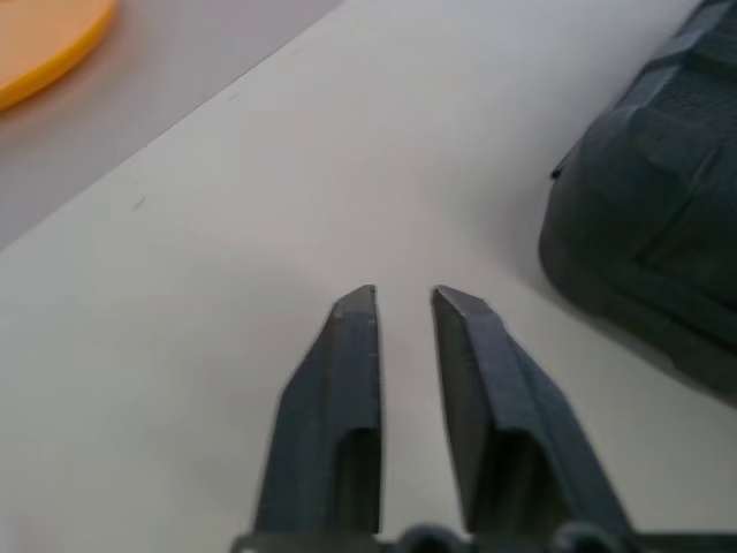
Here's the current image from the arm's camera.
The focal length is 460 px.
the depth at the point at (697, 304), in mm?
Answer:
about 135mm
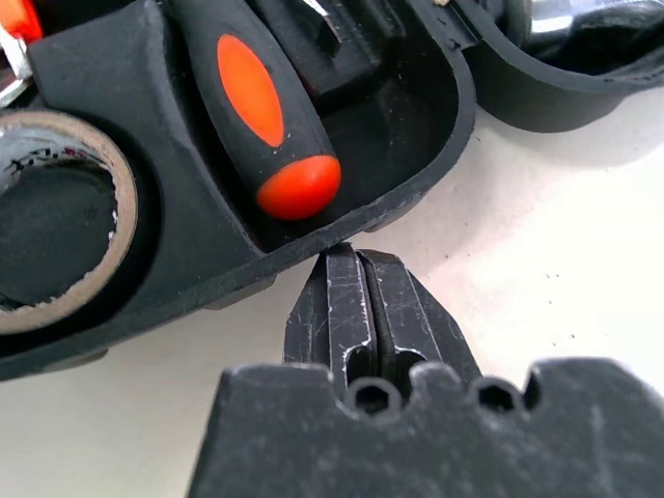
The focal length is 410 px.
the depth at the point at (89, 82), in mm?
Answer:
about 106mm
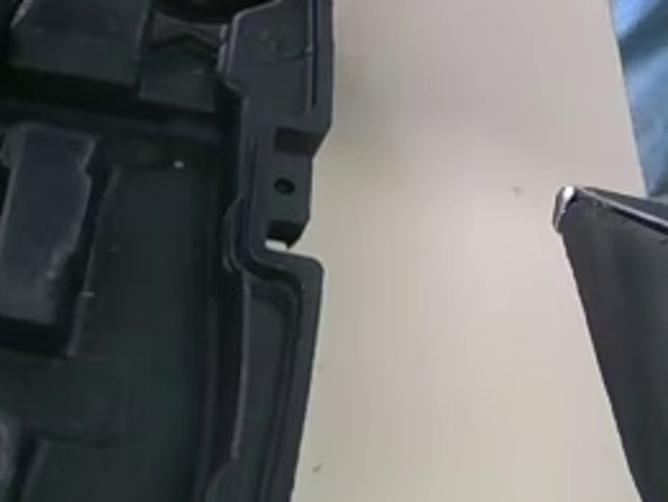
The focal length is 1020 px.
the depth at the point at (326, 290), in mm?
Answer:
about 256mm
